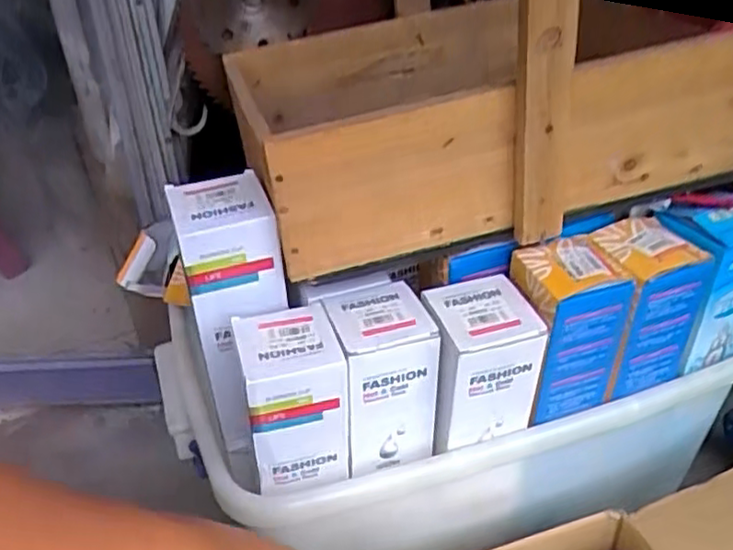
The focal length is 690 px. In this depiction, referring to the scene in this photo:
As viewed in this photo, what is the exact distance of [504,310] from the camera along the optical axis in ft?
1.855

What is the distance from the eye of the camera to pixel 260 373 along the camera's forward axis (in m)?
0.516

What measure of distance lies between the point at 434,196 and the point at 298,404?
19.6 cm

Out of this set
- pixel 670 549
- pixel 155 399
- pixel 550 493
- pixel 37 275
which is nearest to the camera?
pixel 670 549

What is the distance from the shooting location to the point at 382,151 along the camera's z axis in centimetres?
51.6

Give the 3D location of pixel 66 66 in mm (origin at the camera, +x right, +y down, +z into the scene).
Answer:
(-424, -294, 966)

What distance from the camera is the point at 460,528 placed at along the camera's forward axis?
674 millimetres

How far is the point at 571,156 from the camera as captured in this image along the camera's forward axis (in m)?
0.557

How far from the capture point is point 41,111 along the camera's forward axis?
108.5 centimetres

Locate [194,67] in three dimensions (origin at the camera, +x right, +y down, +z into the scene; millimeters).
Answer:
(-199, -240, 794)

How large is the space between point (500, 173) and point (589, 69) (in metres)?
0.099

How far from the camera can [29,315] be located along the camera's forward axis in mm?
1398

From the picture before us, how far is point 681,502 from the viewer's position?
0.644 metres

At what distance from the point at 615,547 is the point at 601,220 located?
0.985ft

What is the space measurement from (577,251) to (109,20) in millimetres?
612

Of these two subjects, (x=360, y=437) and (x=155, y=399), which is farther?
(x=155, y=399)

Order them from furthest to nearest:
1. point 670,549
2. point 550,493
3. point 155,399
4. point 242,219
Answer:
point 155,399
point 550,493
point 670,549
point 242,219

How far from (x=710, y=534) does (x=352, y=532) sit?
0.313m

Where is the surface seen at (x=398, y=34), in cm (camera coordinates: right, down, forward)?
(3.4, -25.4, 73.2)

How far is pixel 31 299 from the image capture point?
1.383m

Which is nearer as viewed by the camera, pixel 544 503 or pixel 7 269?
pixel 544 503

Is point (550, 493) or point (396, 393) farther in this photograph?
point (550, 493)

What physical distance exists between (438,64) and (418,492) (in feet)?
1.626
